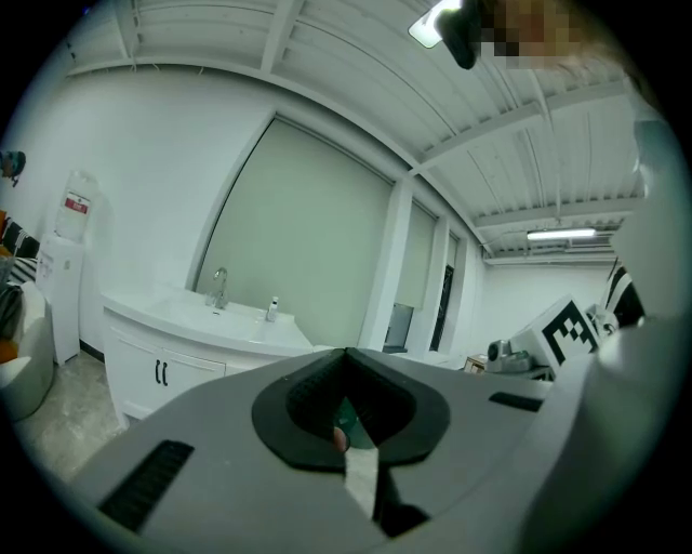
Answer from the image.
### How far does pixel (381,252) lie from the point of view of this shot? Measure in centimeters.
166 cm.

### I'd like the distance from the camera to pixel (383,223). Measure in centimeters.
169 cm.

### Estimate the true distance between pixel (433,267) and pixel (381,252). Measure in centimeters.
96 cm.

